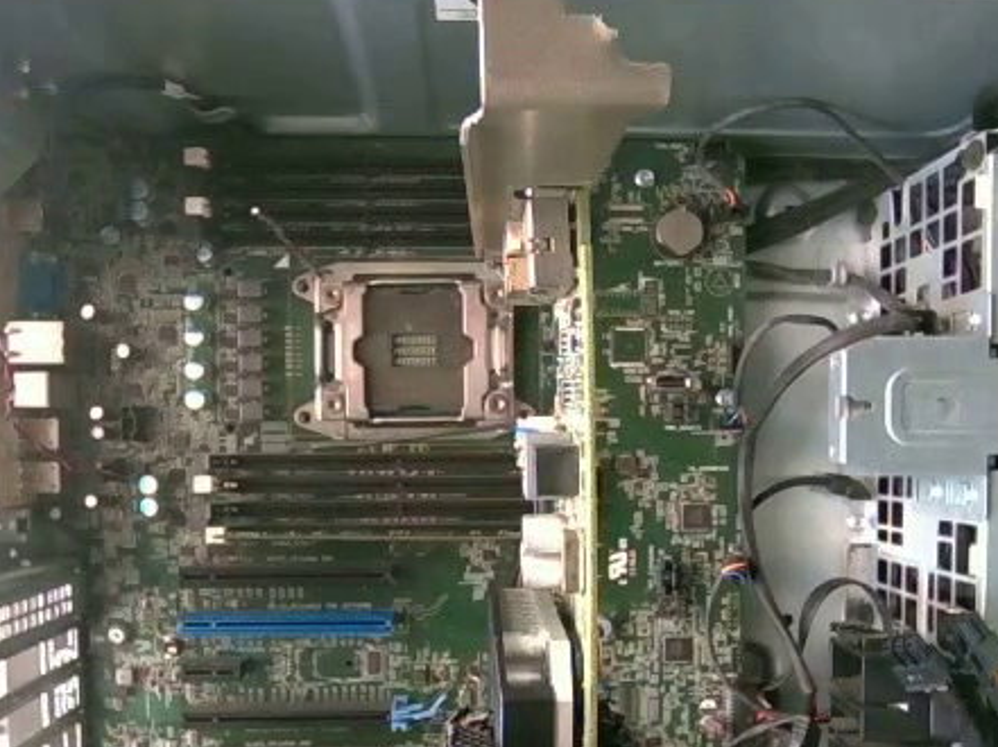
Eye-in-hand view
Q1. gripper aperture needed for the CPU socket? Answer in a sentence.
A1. To grasp the CPU socket, the gripper must open about 8.2cm.

